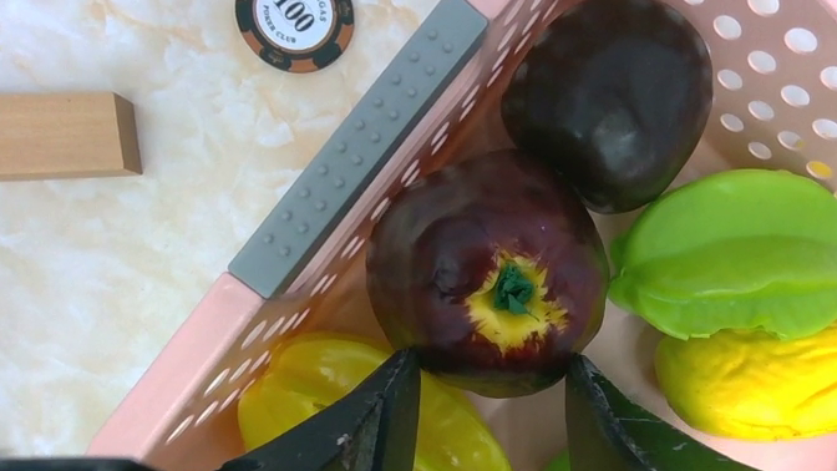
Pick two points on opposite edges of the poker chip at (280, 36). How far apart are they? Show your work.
Actual span ≈ 3.7 cm
Edge pixels: (243, 36), (351, 36)
Apparent span = 351 − 243 = 108 px
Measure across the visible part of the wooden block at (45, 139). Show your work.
Actual span ≈ 2.6 cm
Edge pixels: (44, 93), (47, 178)
Apparent span = √((47 − 44)² + (178 − 93)²) = 85 px
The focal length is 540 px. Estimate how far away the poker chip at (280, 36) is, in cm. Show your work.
Depth = focal length × actual span ÷ apparent span = 540 × 3.7 ÷ 108 = 18.5 cm
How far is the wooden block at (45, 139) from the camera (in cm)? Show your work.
Depth = focal length × actual span ÷ apparent span = 540 × 2.6 ÷ 85 = 16.5 cm
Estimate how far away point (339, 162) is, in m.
0.116
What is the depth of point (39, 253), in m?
0.184
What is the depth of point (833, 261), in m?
0.175
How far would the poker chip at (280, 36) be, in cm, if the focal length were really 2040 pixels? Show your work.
Depth = focal length × actual span ÷ apparent span = 2040 × 3.7 ÷ 108 = 69.9 cm
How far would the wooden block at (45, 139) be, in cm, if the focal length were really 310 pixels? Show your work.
Depth = focal length × actual span ÷ apparent span = 310 × 2.6 ÷ 85 = 9.5 cm
